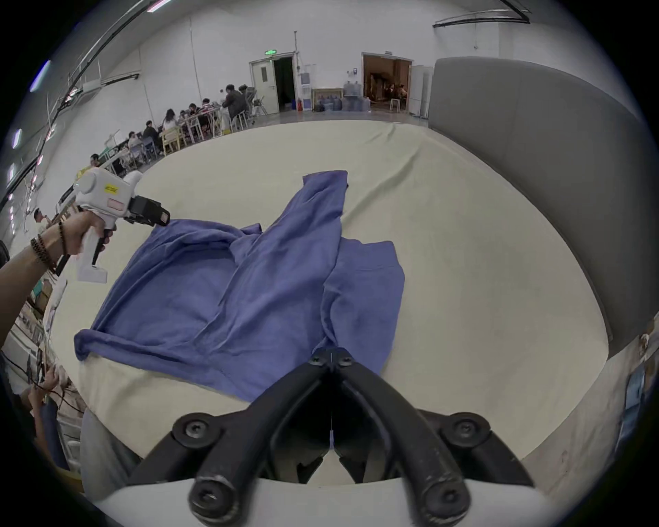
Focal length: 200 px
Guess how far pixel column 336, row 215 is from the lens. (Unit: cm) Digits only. 32.6
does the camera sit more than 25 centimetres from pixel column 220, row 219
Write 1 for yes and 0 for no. 1
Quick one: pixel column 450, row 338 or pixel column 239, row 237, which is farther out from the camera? pixel column 239, row 237
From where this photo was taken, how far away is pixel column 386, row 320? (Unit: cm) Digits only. 20.7
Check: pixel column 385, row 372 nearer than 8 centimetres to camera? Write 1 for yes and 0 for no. 0
